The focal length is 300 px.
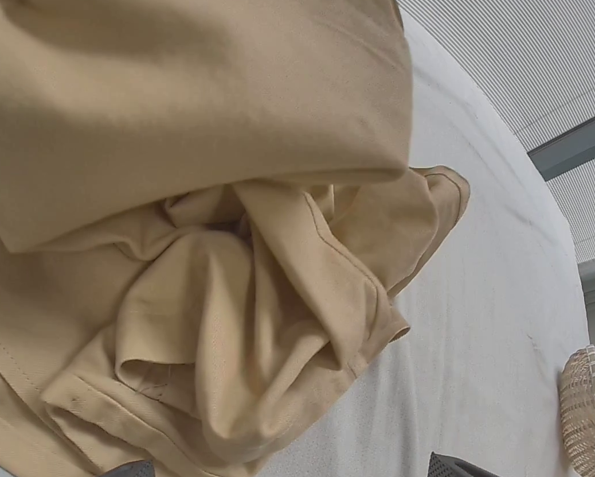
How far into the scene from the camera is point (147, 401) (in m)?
0.09

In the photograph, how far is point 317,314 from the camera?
0.10 metres

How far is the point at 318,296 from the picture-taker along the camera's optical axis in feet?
0.34

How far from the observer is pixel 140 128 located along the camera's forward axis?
5.9cm

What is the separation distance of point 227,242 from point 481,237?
404mm

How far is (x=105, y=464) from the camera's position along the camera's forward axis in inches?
3.01

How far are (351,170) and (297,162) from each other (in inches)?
0.74

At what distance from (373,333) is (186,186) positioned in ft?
0.35

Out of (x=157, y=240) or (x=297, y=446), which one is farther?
(x=297, y=446)

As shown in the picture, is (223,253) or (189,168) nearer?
(189,168)

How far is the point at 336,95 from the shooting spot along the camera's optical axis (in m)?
0.08

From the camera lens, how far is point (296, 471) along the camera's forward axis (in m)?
0.14

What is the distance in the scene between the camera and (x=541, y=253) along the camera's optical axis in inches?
23.63

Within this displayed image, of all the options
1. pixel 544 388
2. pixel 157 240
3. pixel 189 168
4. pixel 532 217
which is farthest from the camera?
pixel 532 217

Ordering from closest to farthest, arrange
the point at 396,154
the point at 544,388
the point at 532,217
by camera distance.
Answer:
the point at 396,154 < the point at 544,388 < the point at 532,217

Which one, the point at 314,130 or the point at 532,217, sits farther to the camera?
the point at 532,217

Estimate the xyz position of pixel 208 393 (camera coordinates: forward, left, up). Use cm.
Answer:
(8.3, 2.8, -4.8)

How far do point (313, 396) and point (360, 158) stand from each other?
0.09 m

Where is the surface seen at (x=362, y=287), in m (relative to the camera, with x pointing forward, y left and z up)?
(0.125, -0.028, -0.020)

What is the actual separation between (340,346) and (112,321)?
8.9 cm

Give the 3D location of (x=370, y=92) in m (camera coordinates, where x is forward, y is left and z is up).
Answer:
(0.086, -0.021, 0.044)

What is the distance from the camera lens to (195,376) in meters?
0.10

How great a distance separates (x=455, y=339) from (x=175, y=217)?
11.15 inches
